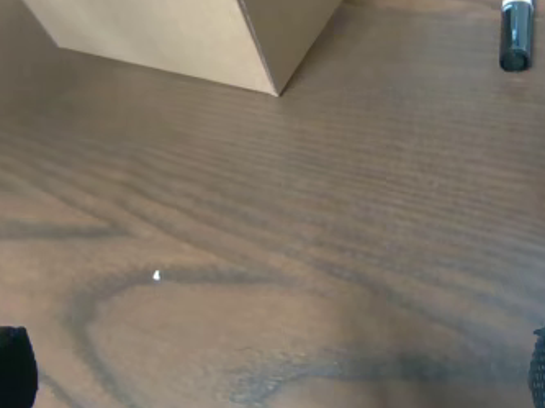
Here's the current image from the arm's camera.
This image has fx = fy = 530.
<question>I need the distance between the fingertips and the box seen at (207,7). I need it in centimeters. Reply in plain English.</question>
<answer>The box is 20.4 centimetres away.</answer>
